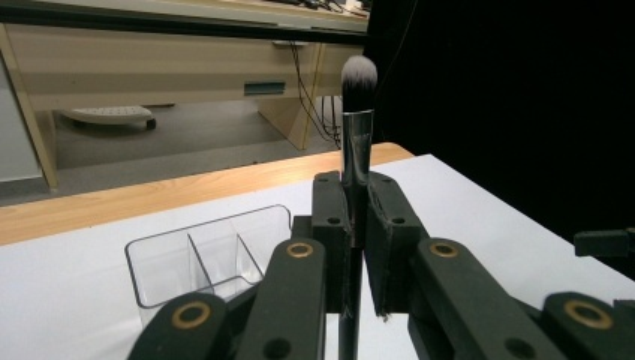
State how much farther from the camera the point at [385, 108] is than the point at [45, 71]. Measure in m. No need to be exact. Roughly 0.5 m
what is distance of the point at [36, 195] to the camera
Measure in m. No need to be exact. Roughly 1.2 m
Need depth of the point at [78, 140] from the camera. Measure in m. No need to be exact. Roughly 1.6 m
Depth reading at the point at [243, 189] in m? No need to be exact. Roughly 0.5 m
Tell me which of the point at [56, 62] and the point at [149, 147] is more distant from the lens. The point at [149, 147]
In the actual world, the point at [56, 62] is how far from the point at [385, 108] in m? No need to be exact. Roughly 1.3 m
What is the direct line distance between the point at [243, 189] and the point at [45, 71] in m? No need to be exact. Roughly 1.1 m
